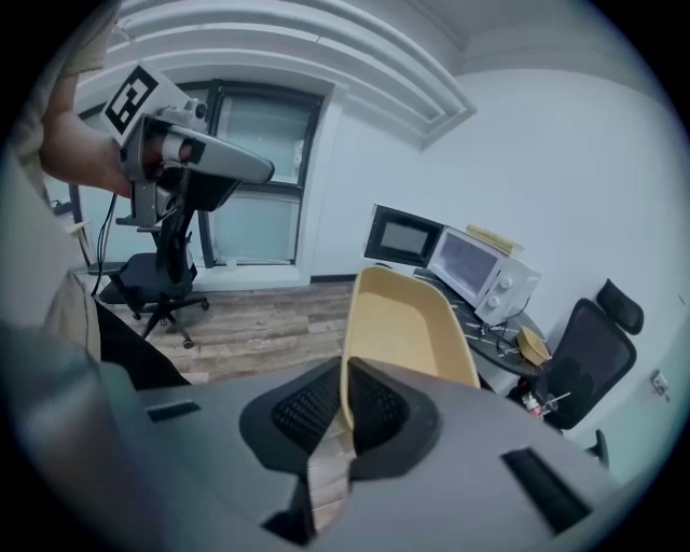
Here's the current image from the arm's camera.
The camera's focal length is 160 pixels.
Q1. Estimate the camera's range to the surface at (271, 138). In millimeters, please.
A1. Roughly 1051 mm.

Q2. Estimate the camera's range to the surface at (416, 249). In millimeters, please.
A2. Roughly 743 mm.

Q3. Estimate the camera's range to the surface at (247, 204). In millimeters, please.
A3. Roughly 1275 mm.

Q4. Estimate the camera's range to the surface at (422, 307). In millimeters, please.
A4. Roughly 195 mm.

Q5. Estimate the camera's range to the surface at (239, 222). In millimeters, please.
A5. Roughly 1330 mm.

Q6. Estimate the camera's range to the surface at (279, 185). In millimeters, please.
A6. Roughly 1274 mm.

